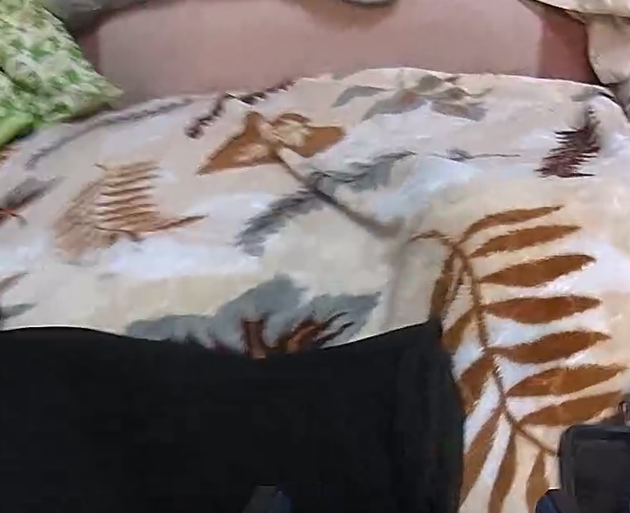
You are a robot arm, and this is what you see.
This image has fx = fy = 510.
Depth to the spot at pixel (546, 469), please. Use m. Round it.
=> About 0.17 meters.
Depth to the spot at pixel (71, 386), please. Use m. Round it.
=> About 0.22 meters.
Depth to the spot at pixel (371, 255), please. Use m. Round it.
=> About 0.30 meters.
Depth to the spot at pixel (586, 187), please. Use m. Round it.
=> About 0.23 meters.
